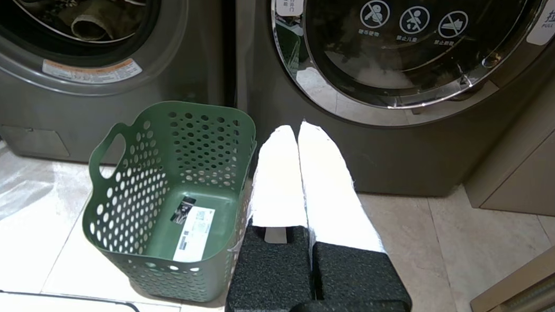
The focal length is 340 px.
The distance of the laundry basket seen at (140, 206) from the spot at (386, 171) is about 651 millimeters.
The spot at (135, 146) has a depth from the camera of 764 millimeters.
From where the picture was taken, the laundry basket seen at (140, 206) is about 812 millimeters away.
Relative to the camera, the spot at (65, 30) sits at a depth of 816 millimeters.
